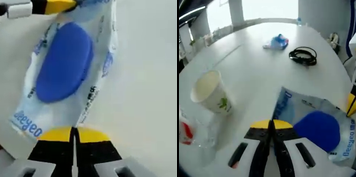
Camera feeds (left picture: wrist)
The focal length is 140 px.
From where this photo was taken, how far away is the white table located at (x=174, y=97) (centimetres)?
10.2 centimetres
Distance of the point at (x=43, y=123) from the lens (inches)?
5.8 inches
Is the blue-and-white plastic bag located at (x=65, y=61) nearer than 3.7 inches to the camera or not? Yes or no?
no
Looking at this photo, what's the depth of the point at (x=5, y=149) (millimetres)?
190 millimetres
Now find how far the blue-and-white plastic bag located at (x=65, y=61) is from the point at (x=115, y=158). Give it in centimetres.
11.8 centimetres
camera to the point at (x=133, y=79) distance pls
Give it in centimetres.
12.4 centimetres
